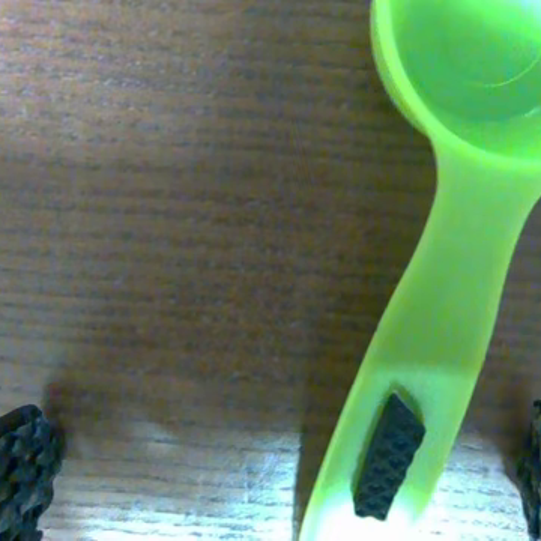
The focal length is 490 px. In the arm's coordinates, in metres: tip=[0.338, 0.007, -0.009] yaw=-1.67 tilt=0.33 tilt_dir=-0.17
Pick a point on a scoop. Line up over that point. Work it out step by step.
Scoop: at (532, 81)
Spot straight below the gripper: (288, 439)
Error right in the image: about 0.042 m
Error up in the image: about 0.067 m
Image right, in the arm's axes = (cos(yaw), sin(yaw)) = (cos(-1.67), sin(-1.67)) = (-0.099, -0.995)
Image up, in the arm's axes = (-sin(yaw), cos(yaw)) = (0.995, -0.099)
Move = error right * image right + error up * image up = 0.042 * (-0.099, -0.995) + 0.067 * (0.995, -0.099) = (0.063, -0.048) m
New position = tip + move = (0.338, 0.007) + (0.063, -0.048) = (0.401, -0.041) m
Distance to move = sqrt(0.063^2 + (-0.048)^2) = 0.079 m
Lined up already (within 0.02 m)? 0.079 >= 0.02, so no
